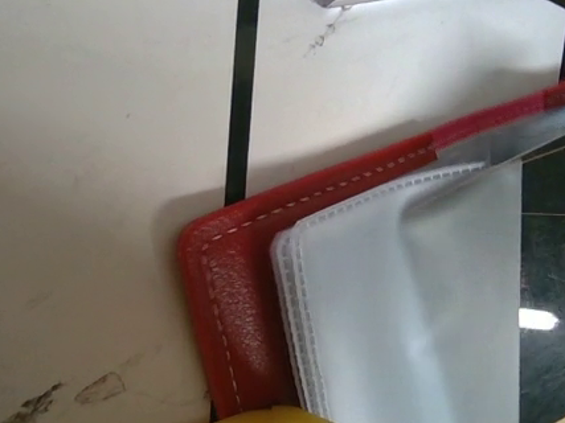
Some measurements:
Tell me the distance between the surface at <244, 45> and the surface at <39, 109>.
About 3.3cm
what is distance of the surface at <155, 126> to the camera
About 7.5cm
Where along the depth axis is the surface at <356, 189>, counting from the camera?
About 9.6cm
